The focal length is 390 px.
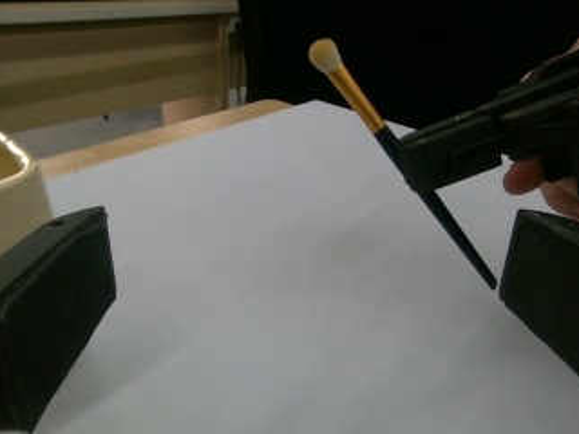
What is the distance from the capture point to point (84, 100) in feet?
4.906

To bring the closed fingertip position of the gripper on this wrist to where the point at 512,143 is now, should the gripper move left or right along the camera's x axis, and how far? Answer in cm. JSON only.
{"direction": "right", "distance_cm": 9.0}

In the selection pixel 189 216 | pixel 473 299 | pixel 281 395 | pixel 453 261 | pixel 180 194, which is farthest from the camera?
pixel 180 194

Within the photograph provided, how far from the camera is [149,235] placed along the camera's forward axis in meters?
0.308

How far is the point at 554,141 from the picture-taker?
160 mm

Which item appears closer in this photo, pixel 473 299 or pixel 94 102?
pixel 473 299

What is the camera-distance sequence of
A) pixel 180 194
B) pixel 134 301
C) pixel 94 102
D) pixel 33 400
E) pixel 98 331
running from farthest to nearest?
pixel 94 102
pixel 180 194
pixel 134 301
pixel 98 331
pixel 33 400

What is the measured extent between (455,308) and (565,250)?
0.202 metres

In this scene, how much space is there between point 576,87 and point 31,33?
1576 mm

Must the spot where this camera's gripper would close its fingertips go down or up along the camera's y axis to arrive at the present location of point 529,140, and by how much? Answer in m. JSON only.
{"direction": "up", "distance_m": 0.033}

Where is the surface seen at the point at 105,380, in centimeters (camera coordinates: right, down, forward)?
(-9.6, 8.6, 19.9)

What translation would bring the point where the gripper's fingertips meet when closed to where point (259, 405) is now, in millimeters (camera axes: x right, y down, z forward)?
(-18, 93, 84)

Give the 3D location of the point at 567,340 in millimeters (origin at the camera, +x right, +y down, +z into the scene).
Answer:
(54, 24, 80)

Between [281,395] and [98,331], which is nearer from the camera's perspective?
[281,395]

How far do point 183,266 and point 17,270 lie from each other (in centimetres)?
22.3

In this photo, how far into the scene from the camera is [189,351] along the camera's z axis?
0.720ft

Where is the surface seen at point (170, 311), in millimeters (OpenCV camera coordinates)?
(-75, 60, 243)

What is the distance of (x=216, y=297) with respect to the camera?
0.257m

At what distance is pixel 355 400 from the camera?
0.203 metres

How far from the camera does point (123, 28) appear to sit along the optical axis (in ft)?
4.846

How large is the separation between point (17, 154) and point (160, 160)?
26.0cm

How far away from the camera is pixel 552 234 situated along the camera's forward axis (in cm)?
8.2

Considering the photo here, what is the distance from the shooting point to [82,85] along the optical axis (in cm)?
146.4

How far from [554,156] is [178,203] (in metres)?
0.277

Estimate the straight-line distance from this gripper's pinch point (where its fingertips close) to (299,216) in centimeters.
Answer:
23.5

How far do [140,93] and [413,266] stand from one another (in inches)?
64.77

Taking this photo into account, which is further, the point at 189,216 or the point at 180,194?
the point at 180,194
